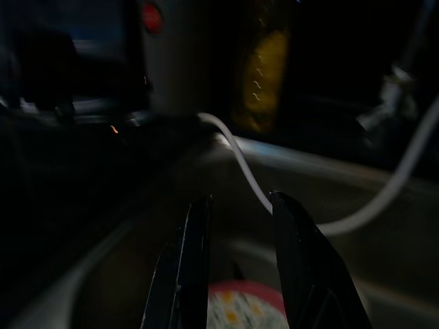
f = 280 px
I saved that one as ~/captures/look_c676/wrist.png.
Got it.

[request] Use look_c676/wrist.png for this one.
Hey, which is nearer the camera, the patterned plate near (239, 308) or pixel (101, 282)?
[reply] Looks like pixel (101, 282).
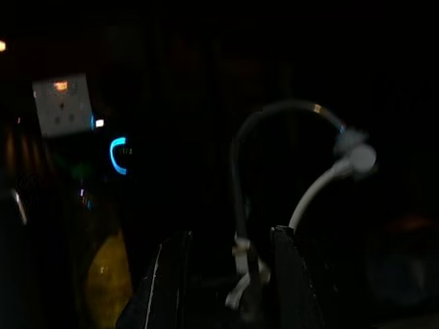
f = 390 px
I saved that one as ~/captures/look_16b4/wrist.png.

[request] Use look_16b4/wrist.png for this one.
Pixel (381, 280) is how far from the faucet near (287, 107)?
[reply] Somewhere around 28.5 centimetres.
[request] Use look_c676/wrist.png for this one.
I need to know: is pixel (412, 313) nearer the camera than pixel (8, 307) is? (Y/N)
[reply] N
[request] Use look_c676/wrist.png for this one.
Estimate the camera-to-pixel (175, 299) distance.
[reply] Depth: 6.3 centimetres.
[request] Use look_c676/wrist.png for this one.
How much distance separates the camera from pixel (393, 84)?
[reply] Looks like 36.8 centimetres.
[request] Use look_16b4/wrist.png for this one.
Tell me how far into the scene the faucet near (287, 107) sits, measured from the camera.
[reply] 49.0 centimetres or so.
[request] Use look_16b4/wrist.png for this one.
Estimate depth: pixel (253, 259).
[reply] The depth is 49.0 centimetres.
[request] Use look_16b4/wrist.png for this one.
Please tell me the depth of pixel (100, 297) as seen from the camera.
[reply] Depth: 51.5 centimetres.
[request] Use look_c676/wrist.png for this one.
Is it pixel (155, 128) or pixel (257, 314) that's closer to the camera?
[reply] Pixel (257, 314) is nearer.
